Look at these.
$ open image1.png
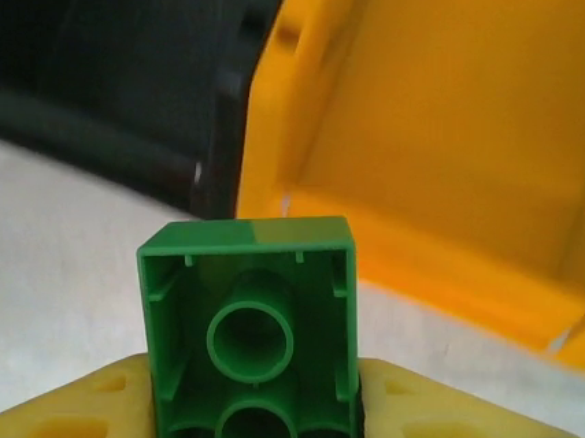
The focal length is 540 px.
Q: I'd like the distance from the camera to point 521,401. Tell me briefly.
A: 0.204 m from the camera.
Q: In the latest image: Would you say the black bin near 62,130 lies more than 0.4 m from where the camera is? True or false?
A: False.
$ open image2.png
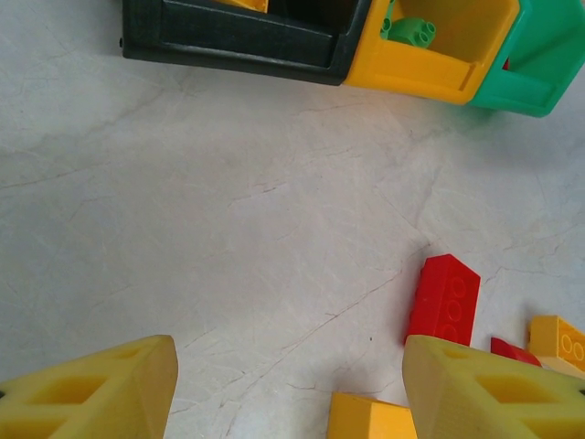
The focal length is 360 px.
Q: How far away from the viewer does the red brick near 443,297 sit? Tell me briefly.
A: 0.214 m from the camera.
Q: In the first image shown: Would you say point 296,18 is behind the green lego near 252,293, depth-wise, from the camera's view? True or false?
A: True.
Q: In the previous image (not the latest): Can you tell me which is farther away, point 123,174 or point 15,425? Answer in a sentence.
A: It's point 123,174.
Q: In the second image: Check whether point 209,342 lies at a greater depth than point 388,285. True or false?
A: False.
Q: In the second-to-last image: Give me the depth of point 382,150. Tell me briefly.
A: Looks like 0.207 m.
